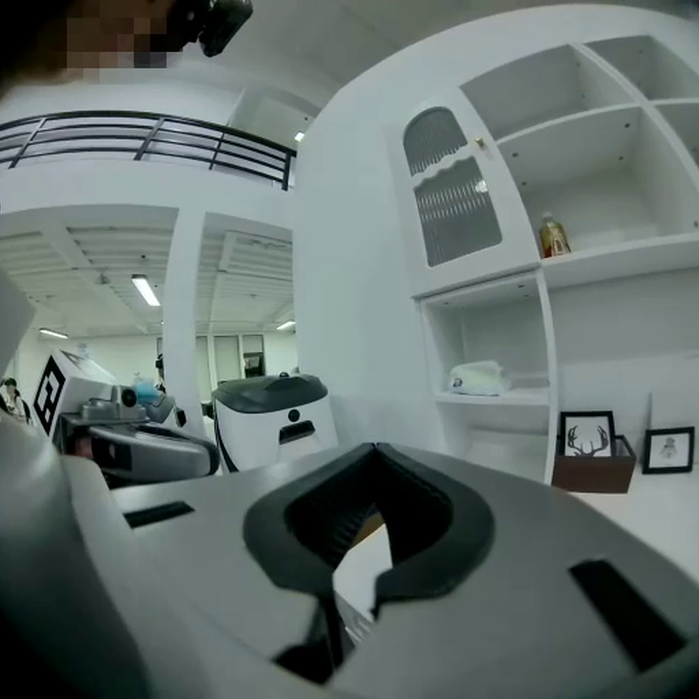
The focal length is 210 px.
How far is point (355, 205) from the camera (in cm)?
105.7
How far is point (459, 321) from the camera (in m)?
0.65
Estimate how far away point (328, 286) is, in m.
1.28
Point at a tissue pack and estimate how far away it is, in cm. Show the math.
Location: (475, 378)
Opposite edges: (449, 378), (504, 378)
Size in the image = 504 - 449 = 55 px
Real size ≈ 12.3 cm
Depth = focal length · real size / size in the image = 210 · 12.3 / 55 = 47.0 cm
